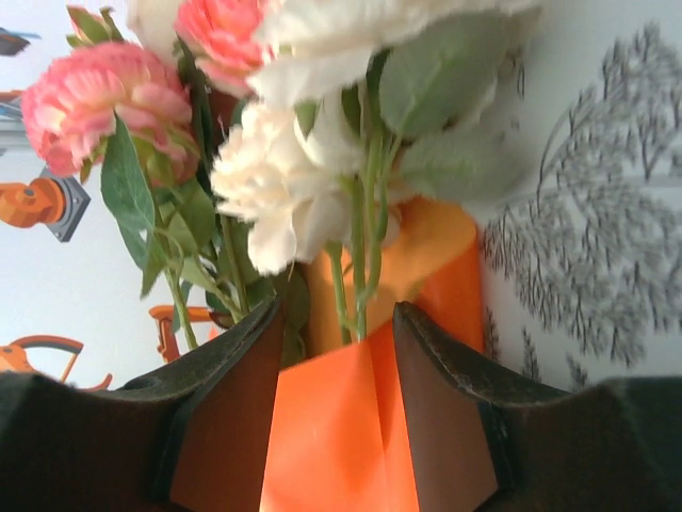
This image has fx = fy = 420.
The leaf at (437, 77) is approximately 2.2 cm in width.
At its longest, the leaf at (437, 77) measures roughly 3.4 cm.
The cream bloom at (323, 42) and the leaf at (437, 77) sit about 3.4 cm from each other.
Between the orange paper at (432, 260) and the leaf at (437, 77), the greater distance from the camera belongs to the orange paper.
